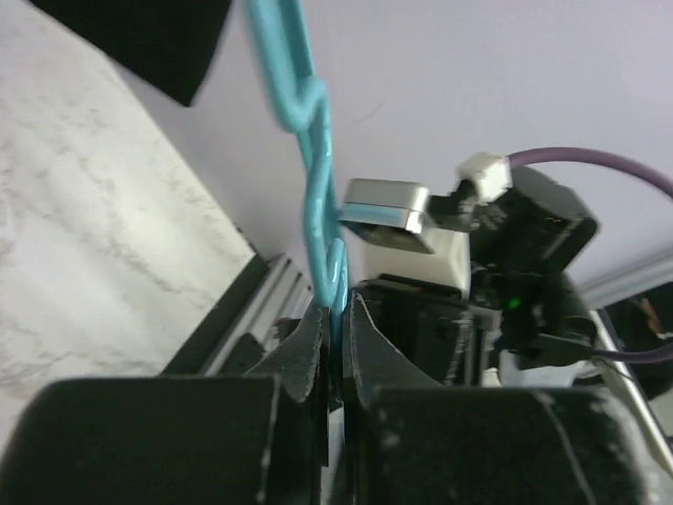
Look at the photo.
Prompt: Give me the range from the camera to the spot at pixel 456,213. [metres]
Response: 0.201 m

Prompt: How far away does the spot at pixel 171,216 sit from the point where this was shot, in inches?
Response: 19.4 in

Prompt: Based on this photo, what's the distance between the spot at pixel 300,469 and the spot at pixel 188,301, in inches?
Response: 17.0 in

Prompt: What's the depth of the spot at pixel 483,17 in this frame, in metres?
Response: 0.490 m

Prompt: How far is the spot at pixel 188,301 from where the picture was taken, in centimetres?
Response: 45.4 cm

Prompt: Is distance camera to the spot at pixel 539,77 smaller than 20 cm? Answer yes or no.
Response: no

